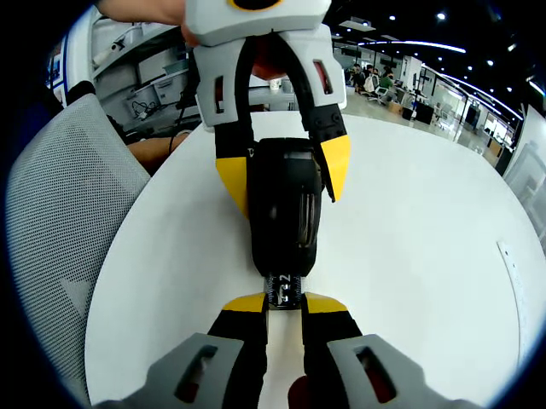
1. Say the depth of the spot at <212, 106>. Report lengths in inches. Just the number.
3.8
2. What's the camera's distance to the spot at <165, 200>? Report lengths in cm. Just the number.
20.0
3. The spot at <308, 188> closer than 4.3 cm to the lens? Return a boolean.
False
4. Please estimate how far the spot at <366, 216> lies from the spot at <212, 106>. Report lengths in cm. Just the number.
17.3
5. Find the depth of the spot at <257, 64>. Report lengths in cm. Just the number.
9.8
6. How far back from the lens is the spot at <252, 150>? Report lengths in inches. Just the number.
4.4
